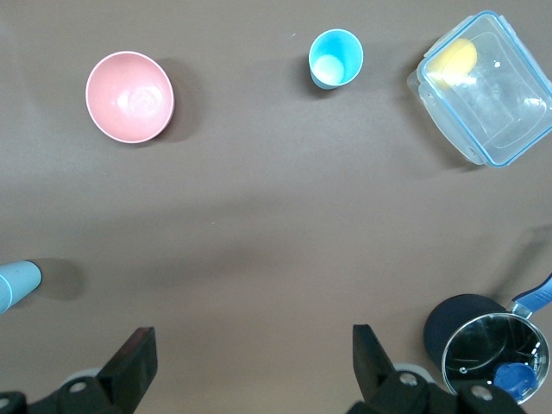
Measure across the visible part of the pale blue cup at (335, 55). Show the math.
Actual size: about 8.7 cm
Opposite edges: (335, 28), (335, 87)
Size in the image = 87 - 28 = 59 px
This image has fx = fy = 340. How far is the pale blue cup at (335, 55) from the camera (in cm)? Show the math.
Distance from the camera = focal length * actual size / size in the image = 340 * 8.7 / 59 = 50.1 cm
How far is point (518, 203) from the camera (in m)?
0.573
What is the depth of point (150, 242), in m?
0.593
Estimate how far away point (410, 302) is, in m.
0.605
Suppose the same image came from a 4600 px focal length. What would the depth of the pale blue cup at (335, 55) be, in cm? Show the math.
Distance from the camera = focal length * actual size / size in the image = 4600 * 8.7 / 59 = 678.3 cm
